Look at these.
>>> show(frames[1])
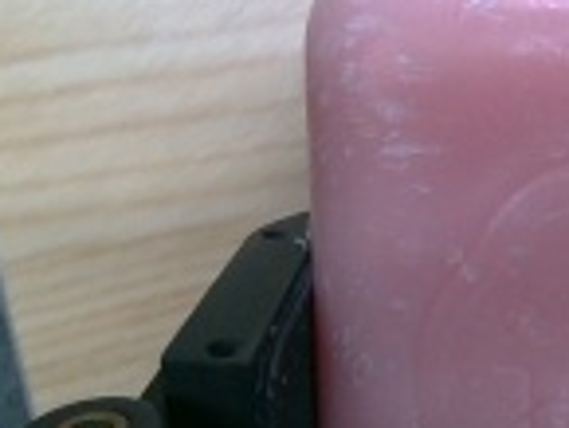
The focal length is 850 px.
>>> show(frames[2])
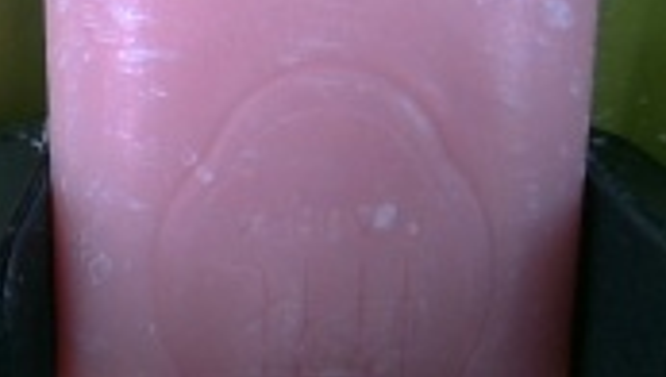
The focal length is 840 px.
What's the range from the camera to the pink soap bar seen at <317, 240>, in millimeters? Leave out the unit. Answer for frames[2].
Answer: 81
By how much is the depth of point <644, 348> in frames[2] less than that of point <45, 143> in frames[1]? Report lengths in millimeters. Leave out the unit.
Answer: 43
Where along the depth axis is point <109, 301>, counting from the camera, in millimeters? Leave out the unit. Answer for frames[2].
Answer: 81
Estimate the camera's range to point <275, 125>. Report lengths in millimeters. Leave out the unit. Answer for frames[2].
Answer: 78
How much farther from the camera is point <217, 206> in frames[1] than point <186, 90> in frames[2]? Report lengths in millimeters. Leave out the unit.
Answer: 43
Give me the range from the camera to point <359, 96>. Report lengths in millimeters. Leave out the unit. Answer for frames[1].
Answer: 78
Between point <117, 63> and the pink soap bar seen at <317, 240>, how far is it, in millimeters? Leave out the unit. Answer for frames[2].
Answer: 25
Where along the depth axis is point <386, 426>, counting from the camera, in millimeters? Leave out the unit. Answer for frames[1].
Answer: 81
